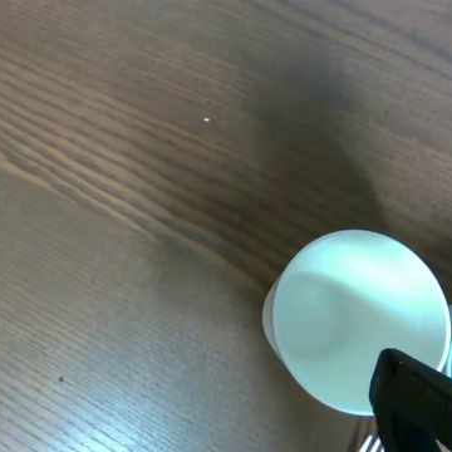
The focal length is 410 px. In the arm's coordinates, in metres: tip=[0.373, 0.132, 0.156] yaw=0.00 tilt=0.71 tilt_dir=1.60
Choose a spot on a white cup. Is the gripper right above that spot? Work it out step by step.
White cup: at (357, 303)
Spot straight below the gripper: (174, 345)
Gap right in the image ≈ 0.110 m
Gap up in the image ≈ 0.026 m
Image right, in the arm's axes = (cos(yaw), sin(yaw)) = (cos(0.00), sin(0.00)) = (1.000, 0.000)
Image up, in the arm's axes = (-sin(yaw), cos(yaw)) = (0.000, 1.000)
Move = gap right × image right + gap up × image up = 0.110 × (1.000, 0.000) + 0.026 × (0.000, 1.000) = (0.110, 0.026) m
Target = tip + move = (0.373, 0.132) + (0.110, 0.026) = (0.483, 0.158) m
Length of the move = √(0.110² + 0.026²) = 0.113 m
Lined up (within 0.02 m)? 0.113 ≥ 0.02, so no
